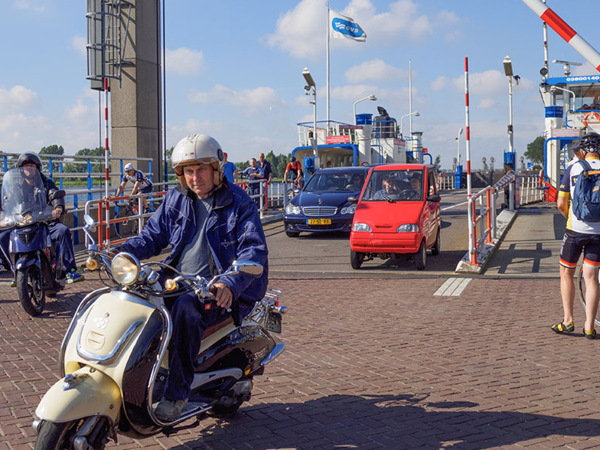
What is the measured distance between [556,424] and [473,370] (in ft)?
4.75

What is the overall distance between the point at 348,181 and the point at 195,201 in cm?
1461

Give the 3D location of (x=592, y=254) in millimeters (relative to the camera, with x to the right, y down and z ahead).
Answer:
(2677, 269, 7443)

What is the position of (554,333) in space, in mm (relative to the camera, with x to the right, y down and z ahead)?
(2443, 1039, 7800)

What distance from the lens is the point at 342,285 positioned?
11.6m

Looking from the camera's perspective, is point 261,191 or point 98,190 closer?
point 98,190

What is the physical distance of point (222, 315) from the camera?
4.66 m

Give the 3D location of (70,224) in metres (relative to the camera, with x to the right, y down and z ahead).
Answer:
(-4.69, 0.00, 17.06)

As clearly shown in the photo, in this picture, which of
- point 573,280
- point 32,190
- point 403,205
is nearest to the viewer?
point 573,280

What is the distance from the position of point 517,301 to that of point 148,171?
13781 millimetres

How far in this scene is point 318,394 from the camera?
575 cm

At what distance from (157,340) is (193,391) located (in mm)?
567

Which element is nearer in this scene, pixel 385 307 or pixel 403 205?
pixel 385 307

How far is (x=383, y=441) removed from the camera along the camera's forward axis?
15.4 ft

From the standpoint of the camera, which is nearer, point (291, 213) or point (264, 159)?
point (291, 213)

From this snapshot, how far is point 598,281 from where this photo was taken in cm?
757

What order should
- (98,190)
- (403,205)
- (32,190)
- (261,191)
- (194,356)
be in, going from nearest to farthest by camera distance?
(194,356), (32,190), (403,205), (98,190), (261,191)

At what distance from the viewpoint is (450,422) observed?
198 inches

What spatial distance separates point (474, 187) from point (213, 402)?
47.2 metres

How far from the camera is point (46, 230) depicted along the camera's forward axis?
9.29 m

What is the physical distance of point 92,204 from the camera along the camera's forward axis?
13948 millimetres

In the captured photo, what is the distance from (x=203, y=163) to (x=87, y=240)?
1.19 metres

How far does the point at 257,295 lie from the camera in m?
4.68
